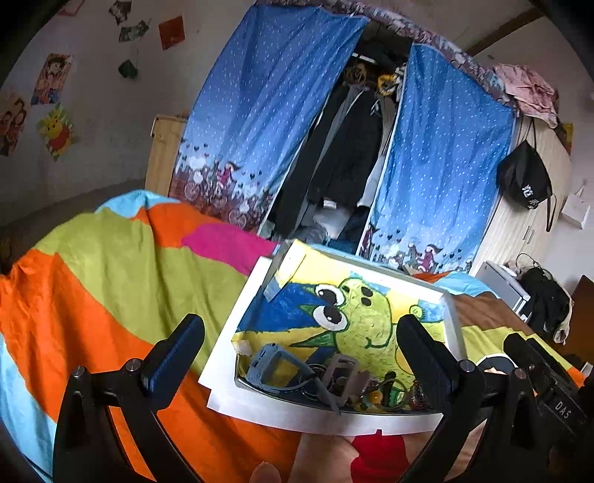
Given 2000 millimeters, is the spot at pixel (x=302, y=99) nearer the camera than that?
yes
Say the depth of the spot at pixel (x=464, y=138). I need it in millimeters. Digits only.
784
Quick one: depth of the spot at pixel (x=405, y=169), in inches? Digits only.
35.1
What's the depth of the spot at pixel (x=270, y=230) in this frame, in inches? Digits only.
44.8
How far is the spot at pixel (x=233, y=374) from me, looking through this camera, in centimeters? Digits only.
23.4
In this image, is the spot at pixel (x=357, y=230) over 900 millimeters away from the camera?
yes
